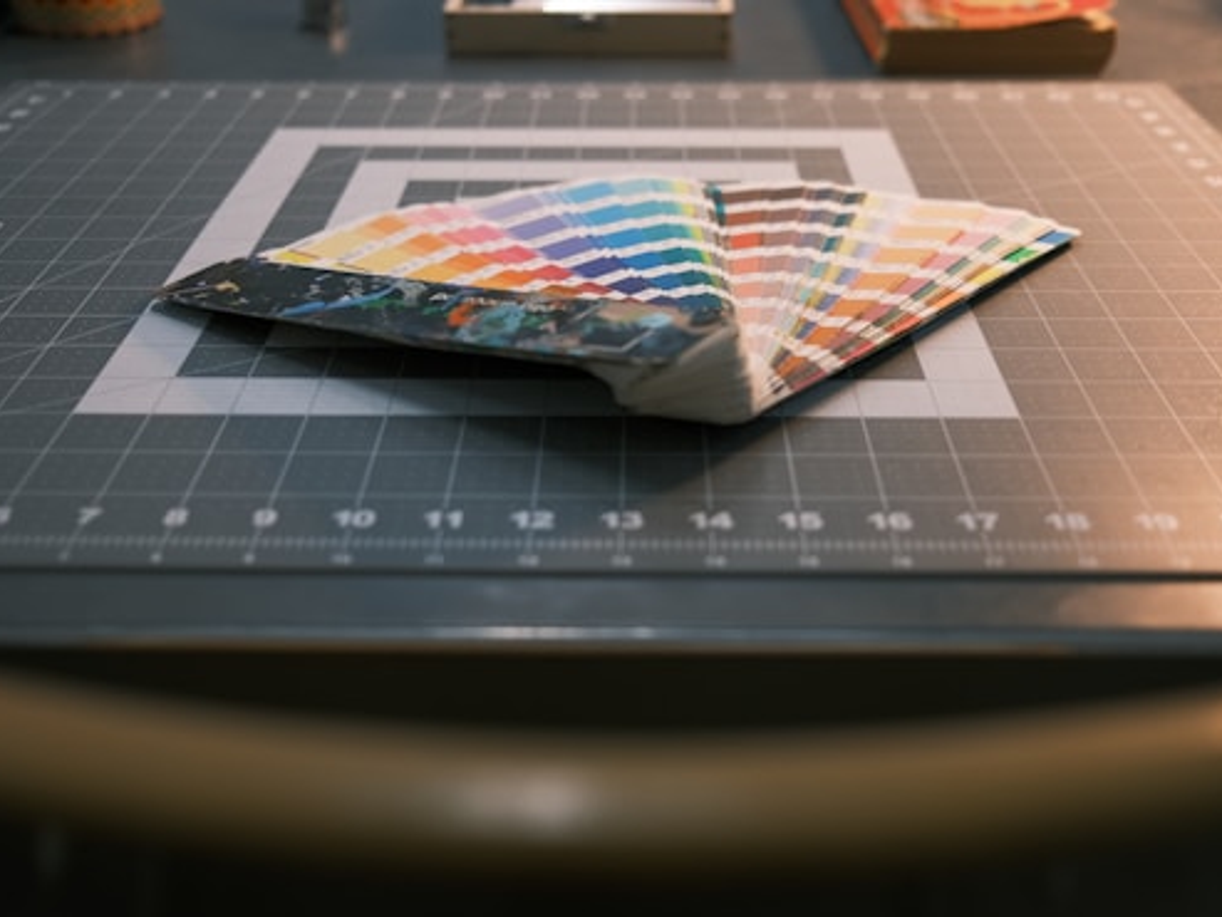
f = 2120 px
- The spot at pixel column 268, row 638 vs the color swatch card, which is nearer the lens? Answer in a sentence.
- In the depth comparison of the spot at pixel column 268, row 638 and the color swatch card, the closer one is the spot at pixel column 268, row 638.
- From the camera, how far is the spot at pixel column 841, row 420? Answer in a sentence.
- The spot at pixel column 841, row 420 is at a depth of 71.6 centimeters.
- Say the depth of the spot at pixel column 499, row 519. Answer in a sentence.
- The camera sees the spot at pixel column 499, row 519 at a depth of 66.3 centimeters.
